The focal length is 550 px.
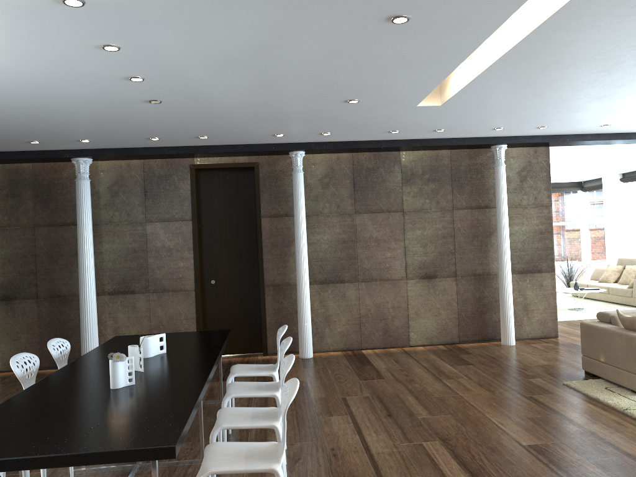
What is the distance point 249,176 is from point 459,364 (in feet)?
13.0

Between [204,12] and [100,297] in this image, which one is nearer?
[204,12]

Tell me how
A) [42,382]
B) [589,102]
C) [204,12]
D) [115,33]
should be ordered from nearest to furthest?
[204,12] → [115,33] → [42,382] → [589,102]

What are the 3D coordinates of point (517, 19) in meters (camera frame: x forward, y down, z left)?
(4.00, -1.59, -1.45)

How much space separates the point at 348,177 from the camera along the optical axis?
8.08 metres

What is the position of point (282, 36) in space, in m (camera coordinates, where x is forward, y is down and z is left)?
(3.67, -1.35, 0.23)

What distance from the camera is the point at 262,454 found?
10.2 ft

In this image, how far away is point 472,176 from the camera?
8.23 metres

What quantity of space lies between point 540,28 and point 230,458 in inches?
133

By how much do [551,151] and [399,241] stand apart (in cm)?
350

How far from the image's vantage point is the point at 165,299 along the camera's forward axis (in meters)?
7.84

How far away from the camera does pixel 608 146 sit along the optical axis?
366 inches

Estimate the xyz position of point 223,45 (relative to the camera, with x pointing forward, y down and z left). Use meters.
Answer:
(3.78, -1.33, 0.65)

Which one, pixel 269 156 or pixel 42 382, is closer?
pixel 42 382

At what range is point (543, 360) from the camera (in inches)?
272

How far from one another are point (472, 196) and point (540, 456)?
15.9 feet

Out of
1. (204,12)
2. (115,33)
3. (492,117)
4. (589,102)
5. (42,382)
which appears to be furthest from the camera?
(492,117)

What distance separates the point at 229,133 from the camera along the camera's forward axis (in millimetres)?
6750

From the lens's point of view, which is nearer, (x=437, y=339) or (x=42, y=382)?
(x=42, y=382)

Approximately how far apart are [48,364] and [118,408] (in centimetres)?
536

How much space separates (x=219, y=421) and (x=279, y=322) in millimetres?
4315

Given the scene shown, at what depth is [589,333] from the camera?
19.7 ft

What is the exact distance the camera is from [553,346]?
7.70m
